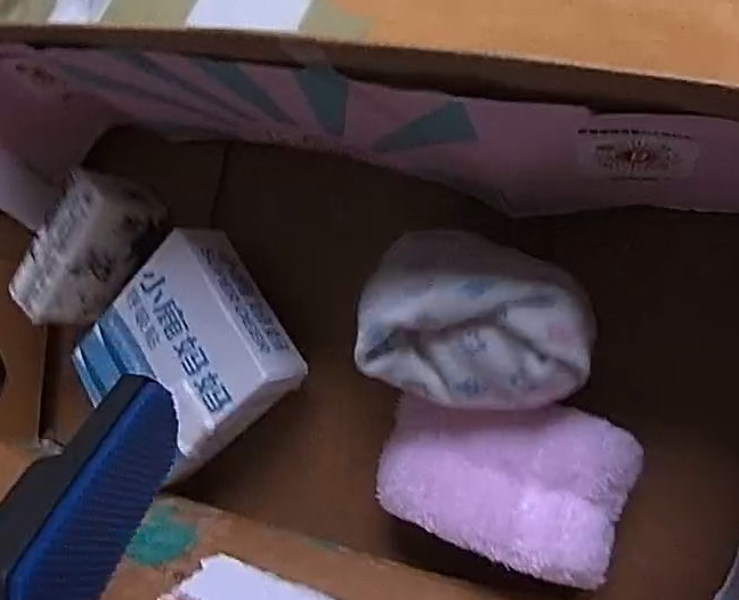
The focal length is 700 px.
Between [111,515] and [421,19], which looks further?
[421,19]

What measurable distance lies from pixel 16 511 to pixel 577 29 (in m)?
0.21

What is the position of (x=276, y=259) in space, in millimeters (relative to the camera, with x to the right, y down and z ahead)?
(-35, -15, 262)

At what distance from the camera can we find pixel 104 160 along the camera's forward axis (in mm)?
292

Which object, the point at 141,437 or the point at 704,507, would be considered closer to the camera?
the point at 141,437

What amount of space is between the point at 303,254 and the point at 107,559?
0.17 m

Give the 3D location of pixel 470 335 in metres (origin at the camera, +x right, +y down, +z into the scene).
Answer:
(0.027, 0.010, 0.190)

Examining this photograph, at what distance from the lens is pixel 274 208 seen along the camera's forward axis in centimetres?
26.5

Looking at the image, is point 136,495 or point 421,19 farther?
point 421,19

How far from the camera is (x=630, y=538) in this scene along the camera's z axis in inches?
8.22

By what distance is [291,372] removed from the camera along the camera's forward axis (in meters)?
0.24

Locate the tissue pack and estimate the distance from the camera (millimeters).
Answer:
[86,246], 259 millimeters

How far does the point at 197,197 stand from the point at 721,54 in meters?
0.20

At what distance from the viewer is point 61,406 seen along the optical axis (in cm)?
29.9

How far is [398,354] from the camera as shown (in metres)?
0.20

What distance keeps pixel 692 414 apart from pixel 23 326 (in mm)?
273

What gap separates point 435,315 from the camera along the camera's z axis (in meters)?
0.19

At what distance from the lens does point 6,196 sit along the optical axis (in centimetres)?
26.7
